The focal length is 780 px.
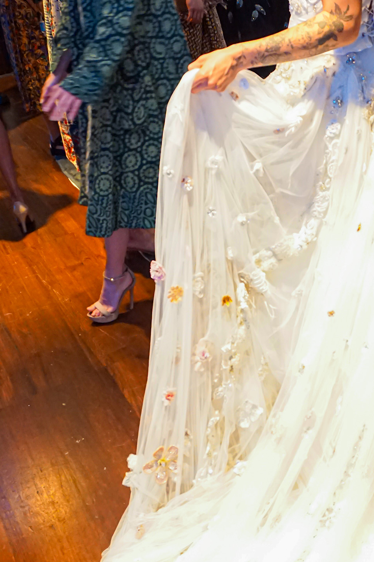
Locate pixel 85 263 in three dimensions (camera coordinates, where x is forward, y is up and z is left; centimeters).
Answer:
(330, 8, 42)

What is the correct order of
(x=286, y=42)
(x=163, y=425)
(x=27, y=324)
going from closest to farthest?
(x=286, y=42) < (x=163, y=425) < (x=27, y=324)

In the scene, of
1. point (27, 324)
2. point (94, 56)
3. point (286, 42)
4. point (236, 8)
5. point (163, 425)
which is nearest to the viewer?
point (286, 42)

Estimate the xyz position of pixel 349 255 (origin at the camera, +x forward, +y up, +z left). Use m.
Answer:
(1.60, 0.05, -0.34)

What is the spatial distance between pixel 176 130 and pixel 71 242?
1962 millimetres

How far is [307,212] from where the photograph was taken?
1.69 m

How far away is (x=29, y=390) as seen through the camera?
2.58 metres

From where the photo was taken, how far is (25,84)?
14.9 ft

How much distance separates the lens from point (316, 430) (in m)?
1.59

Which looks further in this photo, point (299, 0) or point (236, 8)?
point (236, 8)

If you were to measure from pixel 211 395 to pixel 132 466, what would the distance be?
0.25 metres

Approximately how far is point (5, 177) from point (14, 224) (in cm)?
25

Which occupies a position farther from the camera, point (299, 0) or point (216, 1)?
point (216, 1)

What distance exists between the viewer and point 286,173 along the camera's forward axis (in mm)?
1674

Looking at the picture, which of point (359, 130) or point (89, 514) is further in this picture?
point (89, 514)

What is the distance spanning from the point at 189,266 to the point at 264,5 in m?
2.38

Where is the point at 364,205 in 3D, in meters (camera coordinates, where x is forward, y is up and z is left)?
(1.60, 0.16, -0.37)

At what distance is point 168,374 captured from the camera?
68.0 inches

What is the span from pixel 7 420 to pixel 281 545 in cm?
118

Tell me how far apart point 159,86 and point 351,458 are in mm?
1322

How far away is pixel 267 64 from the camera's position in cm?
152

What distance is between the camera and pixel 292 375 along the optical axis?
1633mm

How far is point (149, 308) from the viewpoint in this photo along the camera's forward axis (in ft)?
9.49
